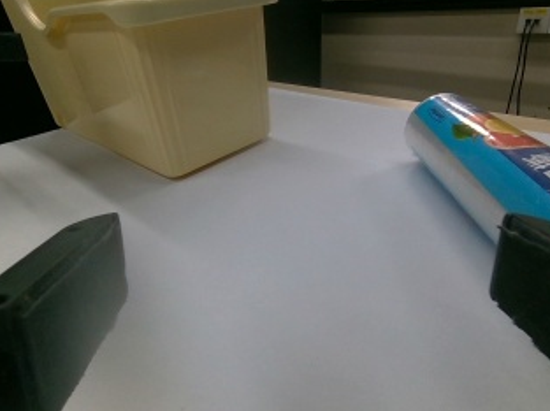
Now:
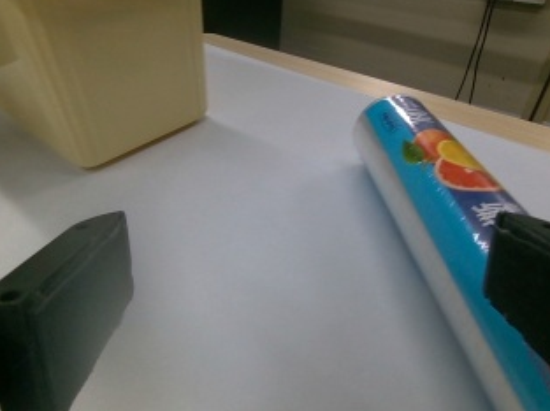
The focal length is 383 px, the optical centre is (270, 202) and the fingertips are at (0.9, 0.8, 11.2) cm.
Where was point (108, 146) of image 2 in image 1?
[192, 158]
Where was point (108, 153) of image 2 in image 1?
[191, 164]
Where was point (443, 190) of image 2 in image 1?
[497, 151]
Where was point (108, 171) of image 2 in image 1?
[190, 180]
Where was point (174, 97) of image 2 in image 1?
[244, 118]
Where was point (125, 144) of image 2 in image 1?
[204, 158]
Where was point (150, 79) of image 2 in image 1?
[225, 102]
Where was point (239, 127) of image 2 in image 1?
[299, 142]
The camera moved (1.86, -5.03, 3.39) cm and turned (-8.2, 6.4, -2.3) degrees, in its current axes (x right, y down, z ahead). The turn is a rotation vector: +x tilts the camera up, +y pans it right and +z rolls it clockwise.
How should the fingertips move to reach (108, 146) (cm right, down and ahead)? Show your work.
In image 1: (192, 158)
Lens distortion: small
With the camera's turn undone = (192, 158) rotated by (8.2, -6.4, 2.3) degrees = (146, 95)
Disparity in y = 95 − 146 = -51 px
Pixels from centre = 95 − 202 = -107 px
Depth = (focal length × move down − pixels from centre × move ahead) ÷ disparity = (383 × (-5.03) − (-107) × 3.39) ÷ (-51) = (-1926.49 − (-362.73)) ÷ (-51) = -1563.76 ÷ (-51) = 30.7 cm
Right of the camera ≈ -13.2 cm
Down from the camera ≈ -4.6 cm
From the fingertips = (right, down, depth) − fingertips = (-13.2, -4.6, 30.7) − (0.9, 0.8, 11.2) = (-14.1, -5.4, 19.5) cm
Between the fingers? no
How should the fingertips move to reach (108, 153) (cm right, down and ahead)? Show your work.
In image 1: (191, 164)
Lens distortion: small
With the camera's turn undone = (191, 164) rotated by (8.2, -6.4, 2.3) degrees = (145, 101)
Disparity in y = 101 − 153 = -52 px
Pixels from centre = 101 − 202 = -101 px
Depth = (focal length × move down − pixels from centre × move ahead) ÷ disparity = (383 × (-5.03) − (-101) × 3.39) ÷ (-52) = (-1926.49 − (-342.39)) ÷ (-52) = -1584.1 ÷ (-52) = 30.5 cm
Right of the camera ≈ -13.1 cm
Down from the camera ≈ -4.0 cm
From the fingertips = (right, down, depth) − fingertips = (-13.1, -4.0, 30.5) − (0.9, 0.8, 11.2) = (-14.0, -4.8, 19.3) cm
Between the fingers? no
